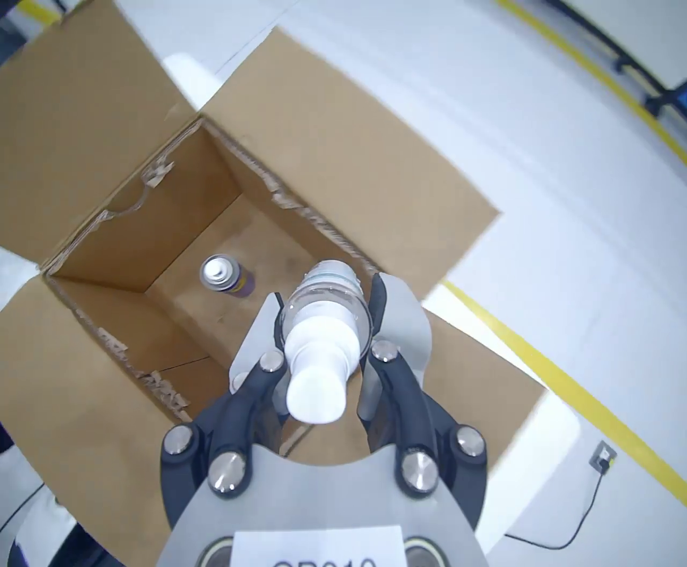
Input: What depth would a depth sensor at the camera report for the surface at (590, 484)?
[A] 21.4 cm
[B] 44.6 cm
[C] 10.3 cm
[D] 92.6 cm
Output: [D]
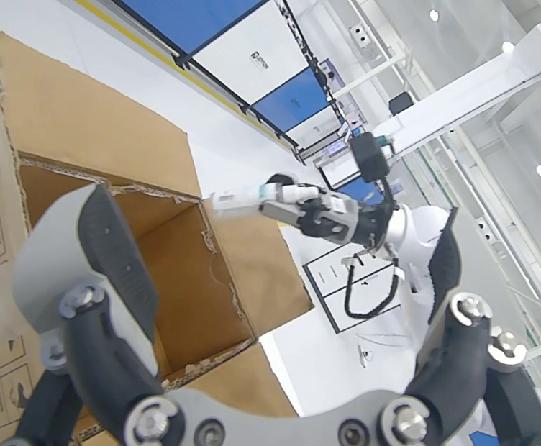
Input: What depth would a depth sensor at the camera report for the surface at (426, 394)?
[A] 4.7 cm
[B] 6.8 cm
Output: [B]
